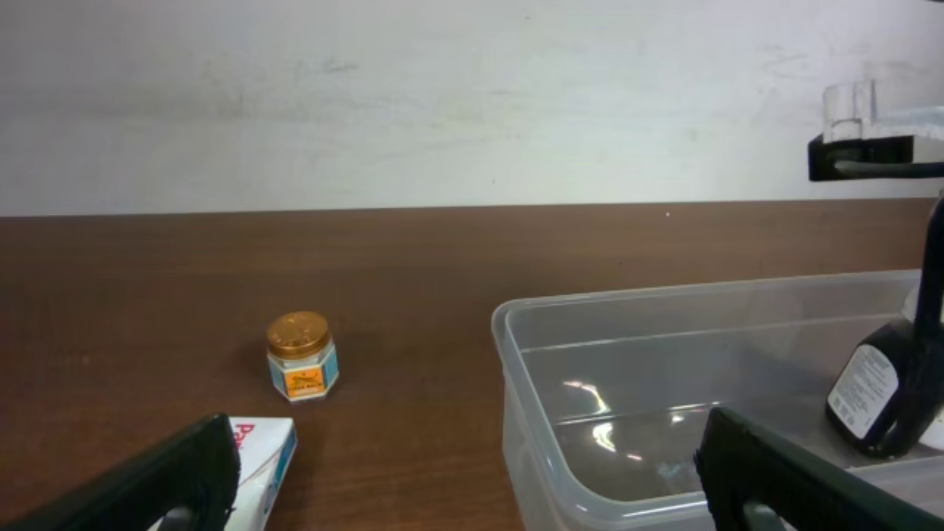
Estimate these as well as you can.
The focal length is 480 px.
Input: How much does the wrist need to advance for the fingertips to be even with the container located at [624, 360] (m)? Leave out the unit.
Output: 0.170
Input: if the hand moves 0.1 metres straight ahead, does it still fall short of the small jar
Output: yes
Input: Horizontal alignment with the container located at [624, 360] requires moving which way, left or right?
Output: right
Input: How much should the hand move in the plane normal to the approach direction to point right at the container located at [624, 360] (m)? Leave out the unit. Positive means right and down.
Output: (0.093, 0.111)
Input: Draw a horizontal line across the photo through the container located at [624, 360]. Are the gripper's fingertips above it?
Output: no
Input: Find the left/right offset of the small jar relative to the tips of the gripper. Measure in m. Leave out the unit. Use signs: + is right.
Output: -0.109
